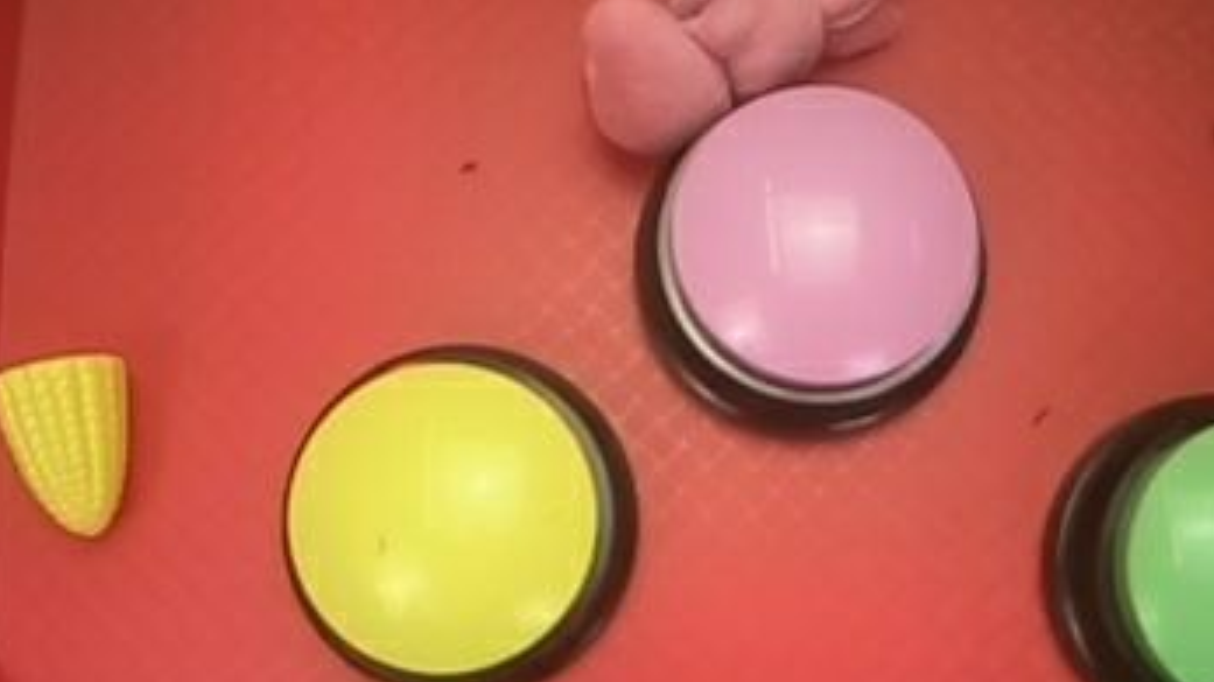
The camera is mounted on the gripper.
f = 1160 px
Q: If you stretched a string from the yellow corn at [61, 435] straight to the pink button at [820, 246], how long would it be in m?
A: 0.181 m
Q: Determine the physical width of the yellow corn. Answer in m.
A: 0.028 m
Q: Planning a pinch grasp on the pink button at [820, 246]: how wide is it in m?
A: 0.073 m
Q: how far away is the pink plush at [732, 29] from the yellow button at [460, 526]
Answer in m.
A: 0.128 m
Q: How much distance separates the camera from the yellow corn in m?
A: 0.265 m
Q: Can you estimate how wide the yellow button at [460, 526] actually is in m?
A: 0.069 m
